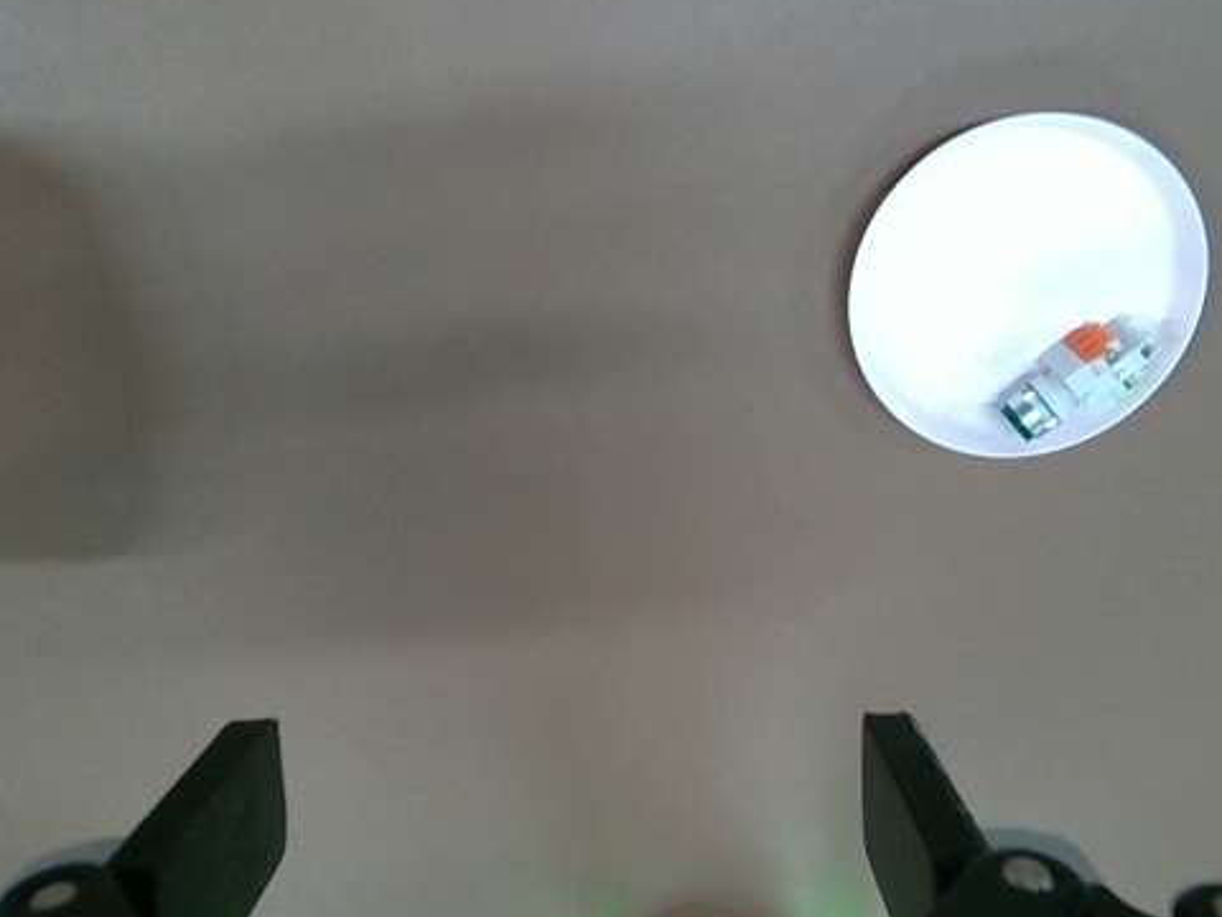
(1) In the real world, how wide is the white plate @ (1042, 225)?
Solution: 7.4 inches.
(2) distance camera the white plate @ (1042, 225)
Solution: 20.0 inches.
